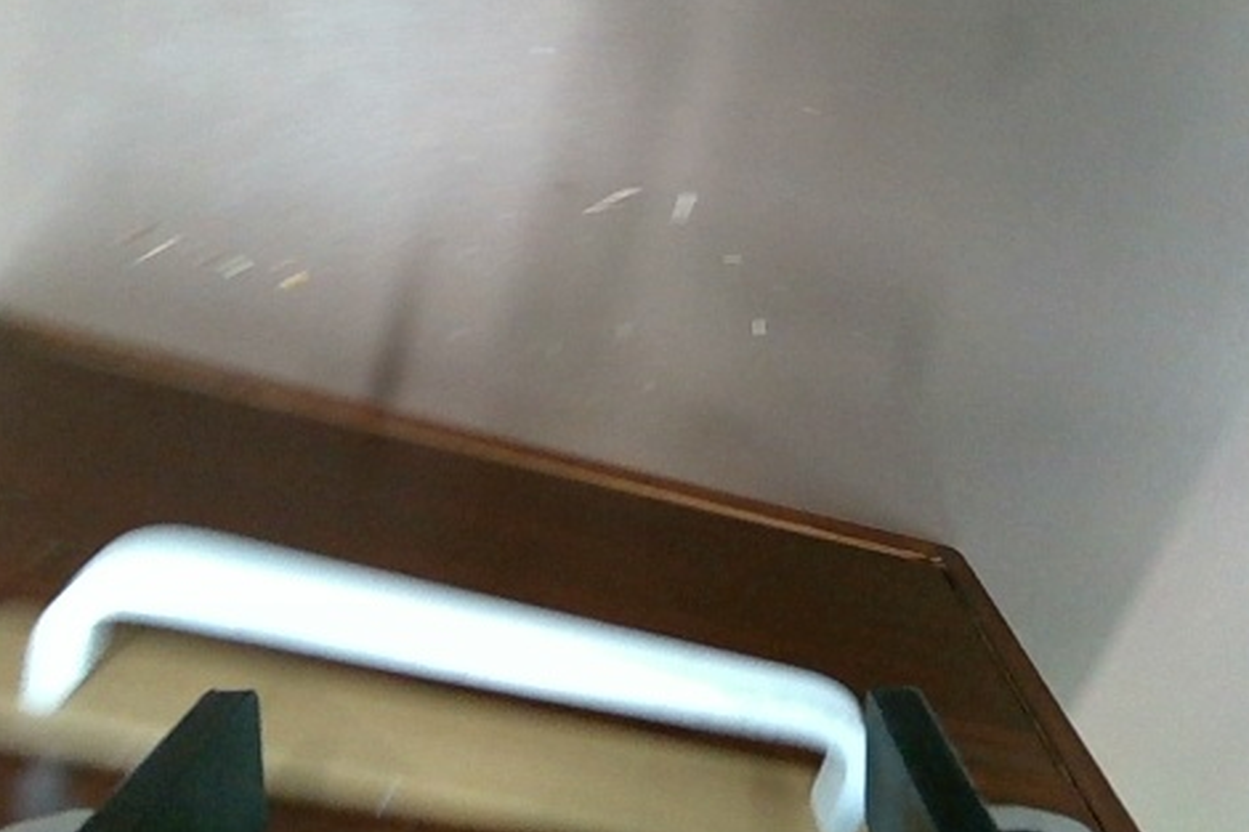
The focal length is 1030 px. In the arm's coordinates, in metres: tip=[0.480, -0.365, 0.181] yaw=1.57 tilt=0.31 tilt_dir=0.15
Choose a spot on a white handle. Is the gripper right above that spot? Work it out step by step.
White handle: at (174, 575)
Spot straight below the gripper: (570, 316)
Error right in the picture ≈ -0.072 m
Error up in the picture ≈ 0.009 m (as if seen from straight overhead; perspective puts the point's pixel below the landing spot)
Picture right, in the arm's axes = (cos(yaw), sin(yaw)) = (cos(1.57), sin(1.57)) = (0.001, 1.000)
Picture up, in the arm's axes = (-sin(yaw), cos(yaw)) = (-1.000, 0.001)
Move = error right · picture right + error up · picture up = -0.072 · (0.001, 1.000) + 0.009 · (-1.000, 0.001) = (-0.009, -0.072) m
Target = tip + move = (0.480, -0.365) + (-0.009, -0.072) = (0.471, -0.437) m
Length of the move = √((-0.009)² + (-0.072)²) = 0.073 m
Lined up (within 0.02 m)? 0.073 ≥ 0.02, so no
